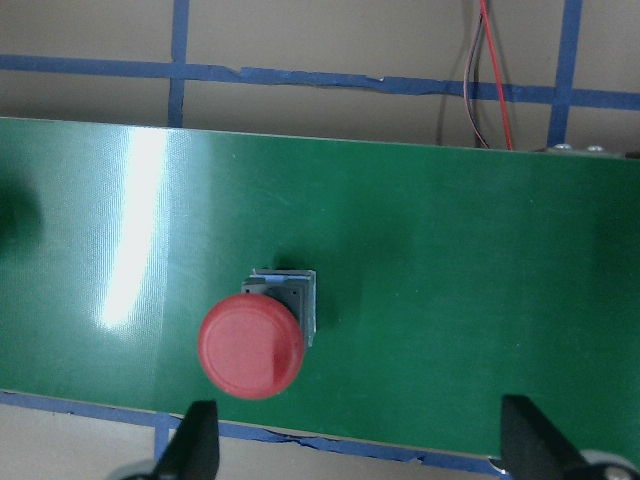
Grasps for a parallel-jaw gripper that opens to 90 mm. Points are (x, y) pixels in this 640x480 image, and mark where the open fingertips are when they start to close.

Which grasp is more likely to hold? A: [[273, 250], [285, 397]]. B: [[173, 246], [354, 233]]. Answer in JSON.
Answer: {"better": "A", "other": "misses"}

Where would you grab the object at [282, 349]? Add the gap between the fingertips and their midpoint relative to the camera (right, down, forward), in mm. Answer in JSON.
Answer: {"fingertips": [[208, 279], [323, 373]], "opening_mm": 63, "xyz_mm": [-24, 37, 196]}

